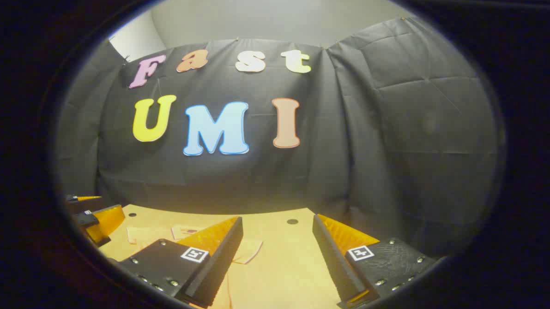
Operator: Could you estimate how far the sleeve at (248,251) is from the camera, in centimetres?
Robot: roughly 38.7 centimetres
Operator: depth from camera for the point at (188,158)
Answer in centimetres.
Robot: roughly 65.8 centimetres
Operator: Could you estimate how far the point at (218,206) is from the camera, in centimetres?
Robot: roughly 67.1 centimetres
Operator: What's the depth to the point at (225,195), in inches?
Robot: roughly 27.0 inches
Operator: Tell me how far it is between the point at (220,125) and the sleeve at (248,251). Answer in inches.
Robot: roughly 25.7 inches
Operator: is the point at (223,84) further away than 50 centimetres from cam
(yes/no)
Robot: yes
